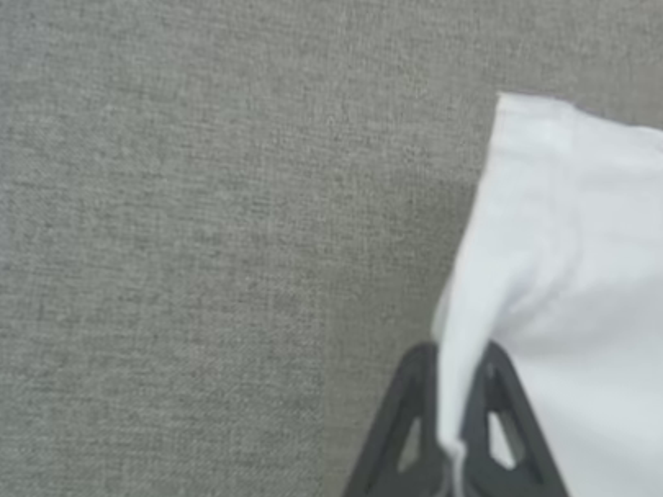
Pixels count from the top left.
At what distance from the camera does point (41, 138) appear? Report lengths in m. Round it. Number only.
0.20
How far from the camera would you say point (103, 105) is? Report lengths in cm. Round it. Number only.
20
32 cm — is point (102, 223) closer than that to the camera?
Yes.
